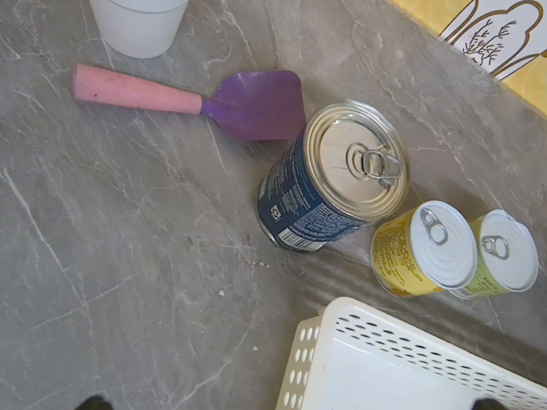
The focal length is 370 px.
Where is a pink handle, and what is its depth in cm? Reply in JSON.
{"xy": [99, 85], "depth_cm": 28.5}
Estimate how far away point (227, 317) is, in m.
0.302
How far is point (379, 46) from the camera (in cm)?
47.0
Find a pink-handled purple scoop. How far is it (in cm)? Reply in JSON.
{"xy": [254, 105], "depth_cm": 35.8}
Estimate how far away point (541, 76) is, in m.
0.550
